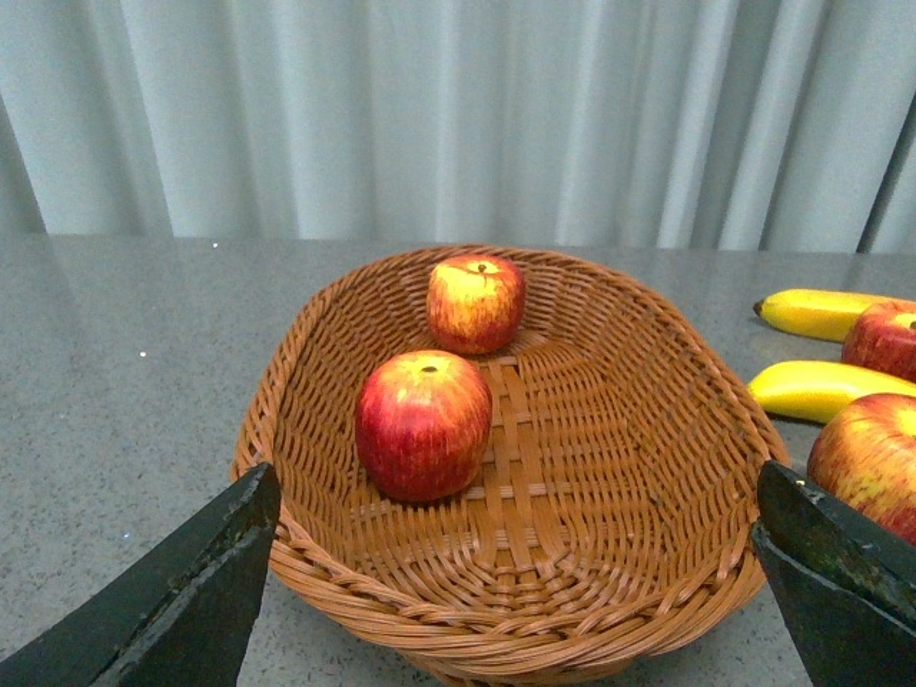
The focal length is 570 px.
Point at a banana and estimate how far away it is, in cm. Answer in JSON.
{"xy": [816, 314], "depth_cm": 46.5}
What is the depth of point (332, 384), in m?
0.341
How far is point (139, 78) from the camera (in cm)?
57.9
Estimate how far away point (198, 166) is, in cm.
64.4
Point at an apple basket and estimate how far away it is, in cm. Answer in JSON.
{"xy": [593, 551], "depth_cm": 26.1}
